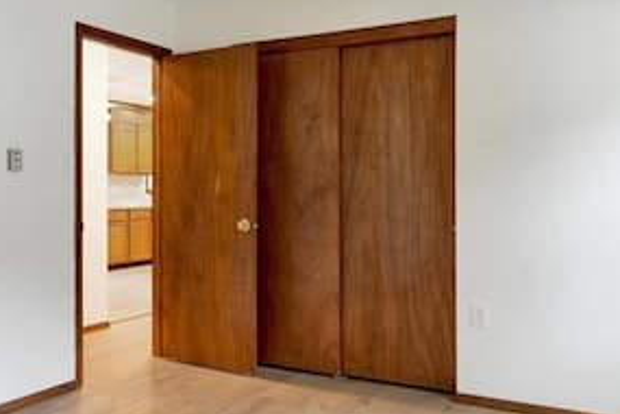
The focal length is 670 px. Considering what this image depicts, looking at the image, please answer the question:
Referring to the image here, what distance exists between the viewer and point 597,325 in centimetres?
321

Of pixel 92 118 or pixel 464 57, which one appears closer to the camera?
pixel 464 57

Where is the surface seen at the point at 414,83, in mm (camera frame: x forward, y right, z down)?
(3708, 563, -679)

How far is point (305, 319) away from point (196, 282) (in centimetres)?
72

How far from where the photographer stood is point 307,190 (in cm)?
403

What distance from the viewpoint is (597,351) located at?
10.5ft

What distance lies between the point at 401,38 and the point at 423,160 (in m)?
0.68

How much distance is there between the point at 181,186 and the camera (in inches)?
166

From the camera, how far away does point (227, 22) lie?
4160 mm

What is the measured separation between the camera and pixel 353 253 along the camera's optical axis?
3.91 metres

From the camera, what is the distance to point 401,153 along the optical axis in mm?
3763

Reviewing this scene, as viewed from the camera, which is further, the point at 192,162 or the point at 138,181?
the point at 138,181

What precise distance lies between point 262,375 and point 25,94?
2064 mm

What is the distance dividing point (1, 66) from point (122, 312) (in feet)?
10.3

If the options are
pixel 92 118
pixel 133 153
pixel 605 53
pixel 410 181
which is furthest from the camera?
pixel 133 153

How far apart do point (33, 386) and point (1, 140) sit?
4.17 ft

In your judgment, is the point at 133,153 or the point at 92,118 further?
the point at 133,153

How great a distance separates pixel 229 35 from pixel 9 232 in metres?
1.82

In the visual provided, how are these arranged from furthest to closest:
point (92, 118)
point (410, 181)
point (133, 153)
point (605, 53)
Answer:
point (133, 153)
point (92, 118)
point (410, 181)
point (605, 53)

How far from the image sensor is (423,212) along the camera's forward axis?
12.2 ft

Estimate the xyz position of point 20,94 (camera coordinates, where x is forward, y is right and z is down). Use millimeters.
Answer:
(3242, -1455, -562)

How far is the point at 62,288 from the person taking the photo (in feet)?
11.5

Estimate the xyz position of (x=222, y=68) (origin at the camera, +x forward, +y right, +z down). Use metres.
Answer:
(4.05, -0.54, -0.85)
